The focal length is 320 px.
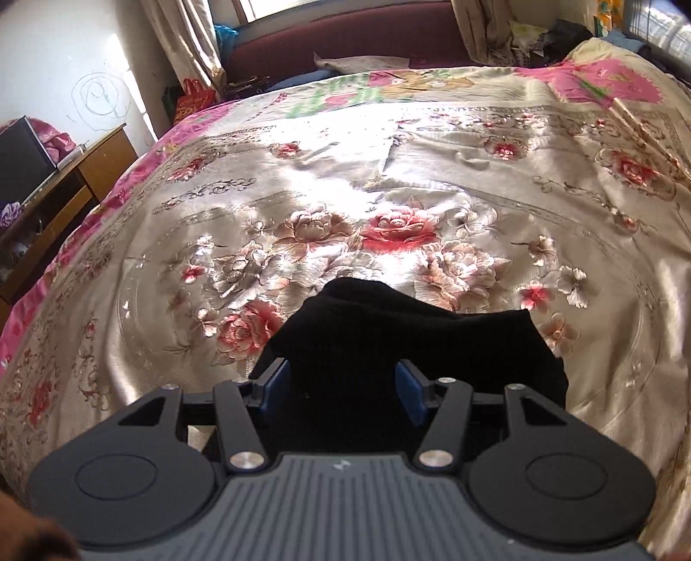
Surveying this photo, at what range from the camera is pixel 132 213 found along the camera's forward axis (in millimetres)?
586

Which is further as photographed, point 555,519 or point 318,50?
point 318,50

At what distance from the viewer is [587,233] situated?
0.997ft

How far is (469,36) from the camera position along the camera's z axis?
1331 mm

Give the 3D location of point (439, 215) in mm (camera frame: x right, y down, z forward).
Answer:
(119, -90, 374)

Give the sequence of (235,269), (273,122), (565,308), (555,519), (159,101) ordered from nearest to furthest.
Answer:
(555,519)
(565,308)
(235,269)
(273,122)
(159,101)

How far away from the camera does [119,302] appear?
39.6 centimetres

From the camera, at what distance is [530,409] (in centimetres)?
7.4

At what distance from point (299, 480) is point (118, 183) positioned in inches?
45.07

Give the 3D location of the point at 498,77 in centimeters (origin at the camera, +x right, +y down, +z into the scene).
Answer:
(46.9, -63.3, 72.0)

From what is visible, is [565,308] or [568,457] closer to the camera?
[568,457]

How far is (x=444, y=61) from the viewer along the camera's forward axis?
1506 millimetres

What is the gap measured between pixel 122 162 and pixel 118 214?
32.91 inches

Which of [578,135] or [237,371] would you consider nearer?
[237,371]

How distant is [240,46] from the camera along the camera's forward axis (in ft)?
5.42

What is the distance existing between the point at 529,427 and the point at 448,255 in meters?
0.28

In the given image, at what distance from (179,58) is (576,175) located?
2.40 meters

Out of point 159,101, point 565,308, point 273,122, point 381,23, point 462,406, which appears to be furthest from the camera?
point 159,101

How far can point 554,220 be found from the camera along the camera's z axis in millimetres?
329

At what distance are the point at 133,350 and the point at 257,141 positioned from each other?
545 millimetres

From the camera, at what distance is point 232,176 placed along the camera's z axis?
573 millimetres

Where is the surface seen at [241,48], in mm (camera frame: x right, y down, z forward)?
(-678, -1639, 1649)

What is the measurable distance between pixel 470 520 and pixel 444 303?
262 millimetres
